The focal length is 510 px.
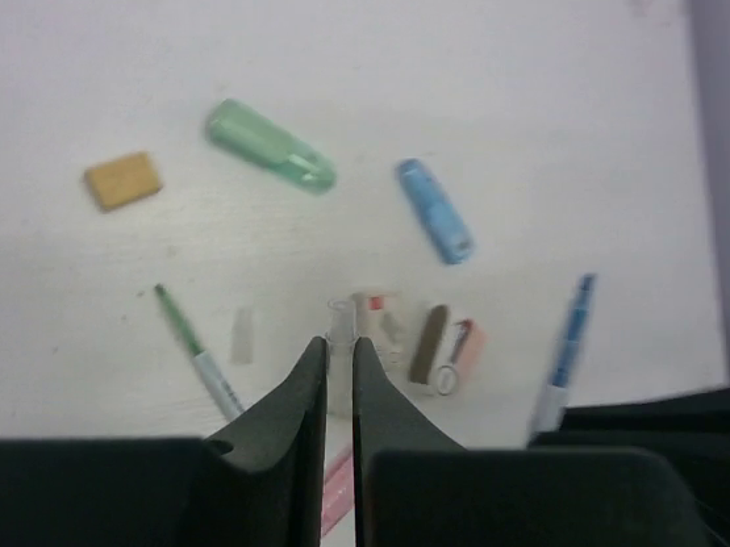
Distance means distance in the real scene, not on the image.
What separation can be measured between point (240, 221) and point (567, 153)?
0.387 m

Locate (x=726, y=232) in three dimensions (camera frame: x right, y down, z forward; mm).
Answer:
(427, -49, 601)

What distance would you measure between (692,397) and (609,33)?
59.1 centimetres

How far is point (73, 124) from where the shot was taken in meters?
0.298

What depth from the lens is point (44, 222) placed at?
0.281m

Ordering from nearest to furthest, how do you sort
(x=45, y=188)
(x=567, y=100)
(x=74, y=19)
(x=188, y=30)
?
(x=45, y=188), (x=74, y=19), (x=188, y=30), (x=567, y=100)

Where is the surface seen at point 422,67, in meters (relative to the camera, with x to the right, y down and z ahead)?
(0.051, -0.183, 0.462)

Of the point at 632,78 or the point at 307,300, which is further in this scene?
the point at 632,78

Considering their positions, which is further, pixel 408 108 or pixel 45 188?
pixel 408 108

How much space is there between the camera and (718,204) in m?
0.605

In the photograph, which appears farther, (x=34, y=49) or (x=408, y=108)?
(x=408, y=108)

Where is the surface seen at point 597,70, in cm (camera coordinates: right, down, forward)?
(28.0, -24.5, 62.2)

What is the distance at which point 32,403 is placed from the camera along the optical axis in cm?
26.4

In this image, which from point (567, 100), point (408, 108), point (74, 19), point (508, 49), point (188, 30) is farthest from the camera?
point (567, 100)

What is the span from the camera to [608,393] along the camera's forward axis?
0.530 metres

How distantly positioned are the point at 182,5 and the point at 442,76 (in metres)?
0.232

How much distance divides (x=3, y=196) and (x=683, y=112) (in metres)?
0.762

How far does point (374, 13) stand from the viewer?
1.449 feet

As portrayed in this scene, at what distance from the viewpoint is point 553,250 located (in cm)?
52.1

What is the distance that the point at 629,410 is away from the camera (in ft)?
0.652

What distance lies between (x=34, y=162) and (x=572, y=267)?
475mm

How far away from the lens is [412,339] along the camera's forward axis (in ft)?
1.311

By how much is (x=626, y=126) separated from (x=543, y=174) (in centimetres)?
18.5
